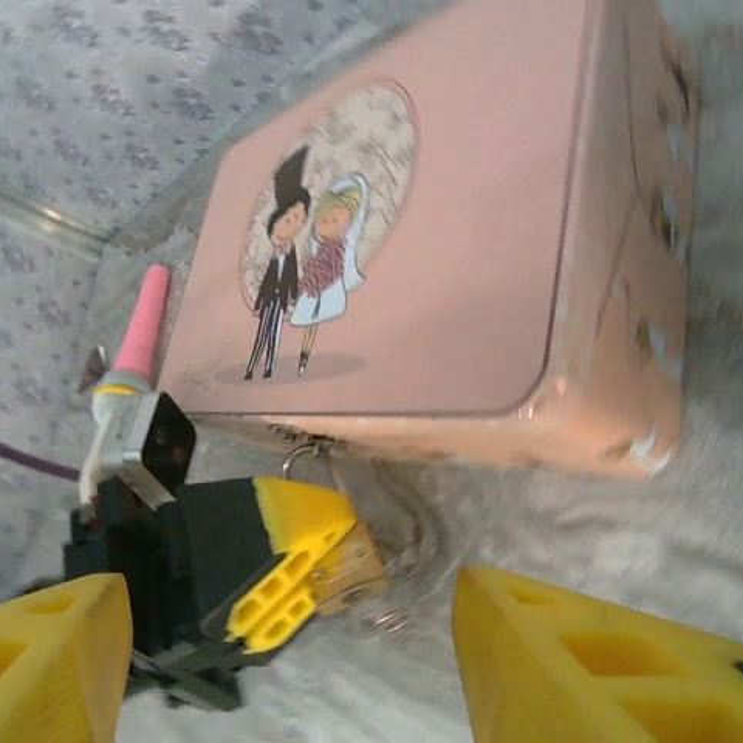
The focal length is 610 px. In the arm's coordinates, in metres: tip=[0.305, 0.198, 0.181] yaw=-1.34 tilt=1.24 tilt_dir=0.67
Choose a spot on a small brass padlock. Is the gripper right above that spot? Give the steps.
Small brass padlock: at (349, 567)
Spot straight below the gripper: (717, 674)
Error right in the picture ≈ -0.088 m
Error up in the picture ≈ 0.041 m
Picture right, in the arm's axes = (cos(yaw), sin(yaw)) = (cos(-1.34), sin(-1.34)) = (0.229, -0.973)
Picture up, in the arm's axes = (-sin(yaw), cos(yaw)) = (0.973, 0.229)
Move = error right * picture right + error up * picture up = -0.088 * (0.229, -0.973) + 0.041 * (0.973, 0.229) = (0.020, 0.095) m
Target = tip + move = (0.305, 0.198) + (0.020, 0.095) = (0.325, 0.293) m
Distance to move = sqrt(0.020^2 + 0.095^2) = 0.097 m
Lined up (within 0.02 m)? 0.097 >= 0.02, so no
